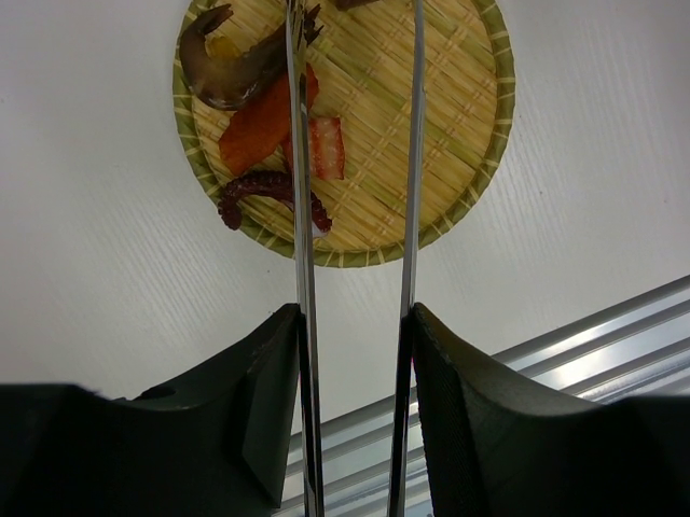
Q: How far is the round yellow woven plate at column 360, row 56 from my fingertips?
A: about 14.8 centimeters
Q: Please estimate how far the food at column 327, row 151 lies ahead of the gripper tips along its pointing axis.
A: about 11.0 centimeters
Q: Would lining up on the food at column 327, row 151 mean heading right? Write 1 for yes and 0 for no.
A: 0
